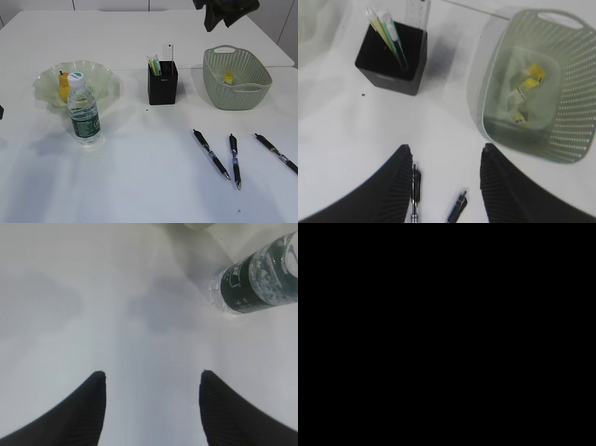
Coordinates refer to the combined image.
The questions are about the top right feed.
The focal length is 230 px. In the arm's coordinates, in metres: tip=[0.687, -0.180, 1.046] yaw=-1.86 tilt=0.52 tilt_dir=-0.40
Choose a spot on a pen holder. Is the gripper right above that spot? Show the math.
Pen holder: pixel (390, 60)
Going straight down, the gripper lands at: (433, 132)
Error right in the image ~ -0.056 m
Error up in the image ~ 0.094 m
Image right, in the arm's axes = (cos(yaw), sin(yaw)) = (cos(-1.86), sin(-1.86)) = (-0.285, -0.958)
Image up, in the arm's axes = (-sin(yaw), cos(yaw)) = (0.958, -0.285)
Move = error right * image right + error up * image up = -0.056 * (-0.285, -0.958) + 0.094 * (0.958, -0.285) = (0.106, 0.027) m
Target = tip + move = (0.687, -0.180) + (0.106, 0.027) = (0.793, -0.153) m
Distance to move = sqrt(0.106**2 + 0.027**2) = 0.109 m
Lined up (within 0.02 m)? 0.109 >= 0.02, so no
